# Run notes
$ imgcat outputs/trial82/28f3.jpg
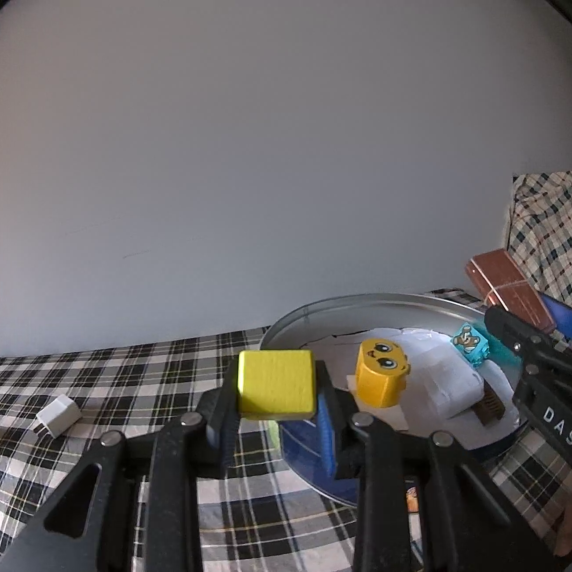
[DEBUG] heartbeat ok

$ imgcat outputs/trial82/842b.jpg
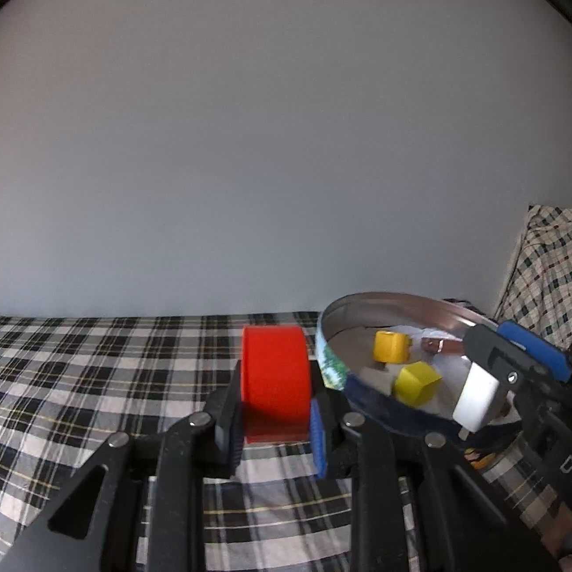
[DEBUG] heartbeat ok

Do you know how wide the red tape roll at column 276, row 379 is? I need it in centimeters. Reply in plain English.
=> I'd put it at 2.5 centimeters.
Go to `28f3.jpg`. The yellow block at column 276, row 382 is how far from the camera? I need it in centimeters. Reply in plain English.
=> Somewhere near 9.5 centimeters.
